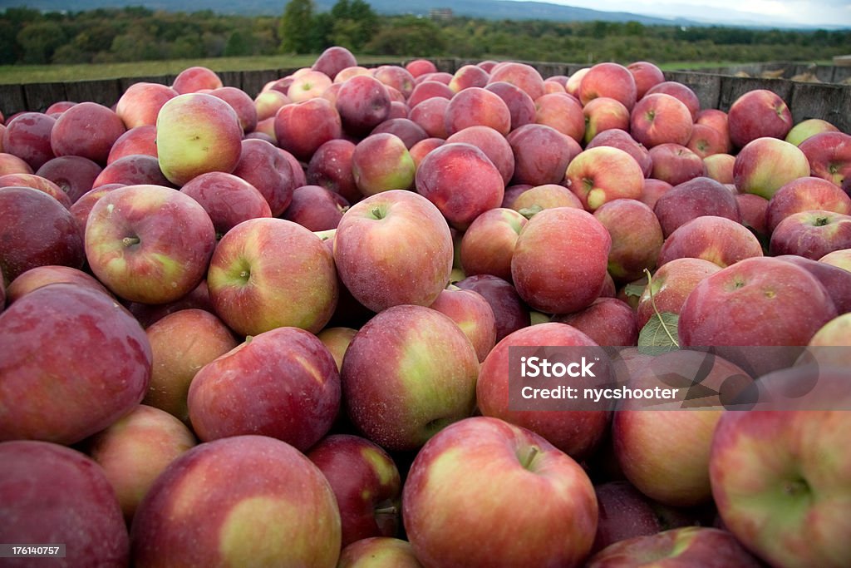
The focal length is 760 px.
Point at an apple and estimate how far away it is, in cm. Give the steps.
Location: (755, 307)
Opposite edges: (681, 315), (828, 296)
Size in the image = sqrt((828 - 681)^2 + (315 - 296)^2) = 148 px
Physical size: about 7.5 cm
Depth = focal length * physical size / size in the image = 760 * 7.5 / 148 = 38.5 cm
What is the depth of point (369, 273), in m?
0.46
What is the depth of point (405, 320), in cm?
43.7
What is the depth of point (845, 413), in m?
0.28
